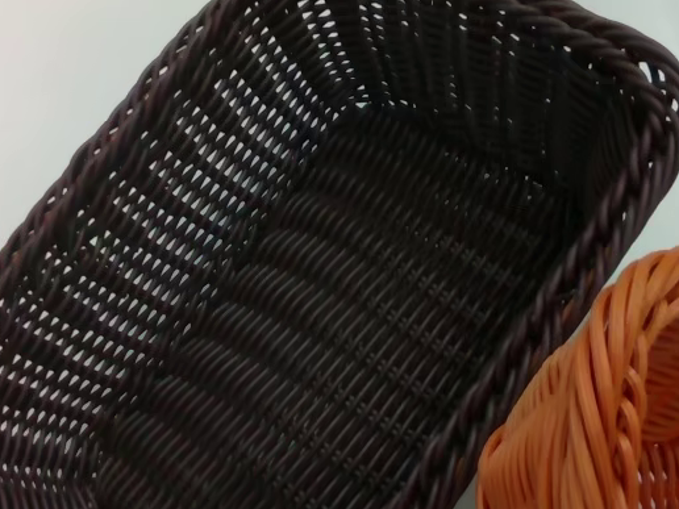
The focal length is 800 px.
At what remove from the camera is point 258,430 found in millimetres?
371

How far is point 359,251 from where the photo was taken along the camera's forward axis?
388 millimetres

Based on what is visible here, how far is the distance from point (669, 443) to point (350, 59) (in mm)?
225

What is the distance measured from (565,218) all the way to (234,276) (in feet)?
0.532

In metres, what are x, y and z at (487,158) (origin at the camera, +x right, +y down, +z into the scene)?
(0.071, -0.046, 0.387)

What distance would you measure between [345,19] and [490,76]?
0.074 meters

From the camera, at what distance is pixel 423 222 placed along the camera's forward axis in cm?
38.4

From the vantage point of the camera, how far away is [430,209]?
0.385 m

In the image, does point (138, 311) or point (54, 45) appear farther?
point (54, 45)

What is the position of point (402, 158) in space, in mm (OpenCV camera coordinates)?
(31, -48, 400)

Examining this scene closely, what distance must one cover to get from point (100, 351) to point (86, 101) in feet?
0.545

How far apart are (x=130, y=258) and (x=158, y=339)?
0.046m

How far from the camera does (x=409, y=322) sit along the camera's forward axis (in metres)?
0.368

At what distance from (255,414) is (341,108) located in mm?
162

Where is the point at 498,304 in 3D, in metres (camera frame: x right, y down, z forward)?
(0.071, 0.023, 0.359)

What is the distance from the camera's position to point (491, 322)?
1.172ft

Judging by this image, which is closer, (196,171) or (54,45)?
(196,171)

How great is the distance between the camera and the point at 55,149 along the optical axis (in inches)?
18.35

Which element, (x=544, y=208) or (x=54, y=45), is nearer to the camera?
(x=544, y=208)

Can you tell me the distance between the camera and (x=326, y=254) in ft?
1.292

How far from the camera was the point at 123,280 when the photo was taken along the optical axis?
0.374 metres
